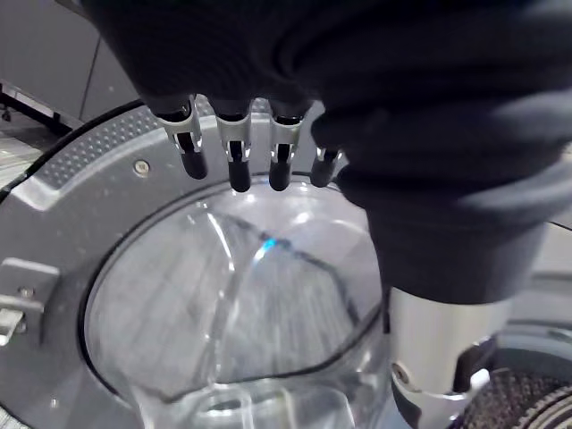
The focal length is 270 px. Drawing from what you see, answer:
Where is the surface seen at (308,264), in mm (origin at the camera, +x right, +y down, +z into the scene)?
(15, 39, 261)

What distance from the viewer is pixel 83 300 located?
233 mm

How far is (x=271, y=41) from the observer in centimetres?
5.4

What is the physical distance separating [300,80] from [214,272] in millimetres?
229

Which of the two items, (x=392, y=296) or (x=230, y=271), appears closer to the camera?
(x=392, y=296)

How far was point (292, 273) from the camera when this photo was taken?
0.259 meters

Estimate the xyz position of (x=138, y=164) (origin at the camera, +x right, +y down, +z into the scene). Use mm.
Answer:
(-123, -48, 216)

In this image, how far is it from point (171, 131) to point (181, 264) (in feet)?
0.488

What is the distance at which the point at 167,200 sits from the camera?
236 mm

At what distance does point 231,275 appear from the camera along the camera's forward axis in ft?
0.877

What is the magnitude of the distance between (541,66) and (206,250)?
0.807ft

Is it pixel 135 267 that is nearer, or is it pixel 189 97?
pixel 189 97

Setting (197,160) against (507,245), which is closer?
(507,245)

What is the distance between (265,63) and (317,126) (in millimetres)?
18

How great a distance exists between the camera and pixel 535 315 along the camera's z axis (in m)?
0.263

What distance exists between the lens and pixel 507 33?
37 millimetres

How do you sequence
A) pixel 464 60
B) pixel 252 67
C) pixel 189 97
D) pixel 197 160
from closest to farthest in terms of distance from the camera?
pixel 464 60 < pixel 252 67 < pixel 189 97 < pixel 197 160

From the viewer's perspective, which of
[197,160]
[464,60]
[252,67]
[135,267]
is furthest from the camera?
[135,267]

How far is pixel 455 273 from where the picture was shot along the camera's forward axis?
61 millimetres

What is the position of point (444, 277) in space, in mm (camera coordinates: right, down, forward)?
(35, 13, 63)

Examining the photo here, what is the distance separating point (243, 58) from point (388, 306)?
8.1cm

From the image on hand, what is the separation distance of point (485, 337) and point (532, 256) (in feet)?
0.085

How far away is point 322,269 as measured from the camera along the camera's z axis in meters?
0.265
